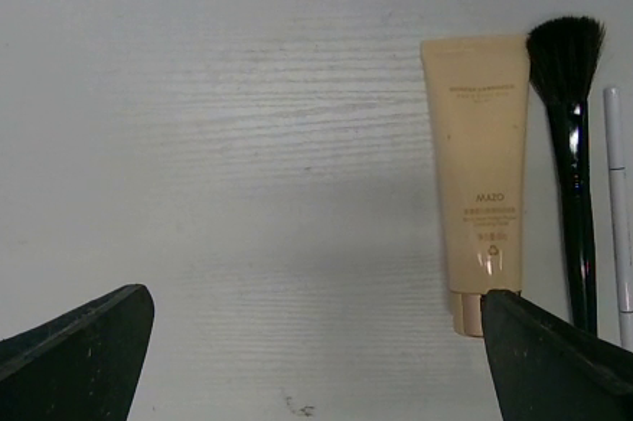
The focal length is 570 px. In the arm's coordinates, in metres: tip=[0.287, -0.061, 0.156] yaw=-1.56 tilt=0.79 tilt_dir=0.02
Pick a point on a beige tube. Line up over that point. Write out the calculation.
Beige tube: pixel (480, 182)
Where the gripper would land: (330, 240)
Offset right in the picture ≈ 0.070 m
Offset up in the picture ≈ 0.030 m
Picture right, in the arm's axes = (cos(yaw), sin(yaw)) = (cos(-1.56), sin(-1.56)) = (0.011, -1.000)
Picture up, in the arm's axes = (-sin(yaw), cos(yaw)) = (1.000, 0.011)
Move = offset right × picture right + offset up × picture up = 0.070 × (0.011, -1.000) + 0.030 × (1.000, 0.011) = (0.031, -0.070) m
New position = tip + move = (0.287, -0.061) + (0.031, -0.070) = (0.318, -0.131) m
Distance to move = √(0.031² + (-0.070)²) = 0.077 m
Lined up to begin with (within 0.02 m)? 0.077 ≥ 0.02, so no
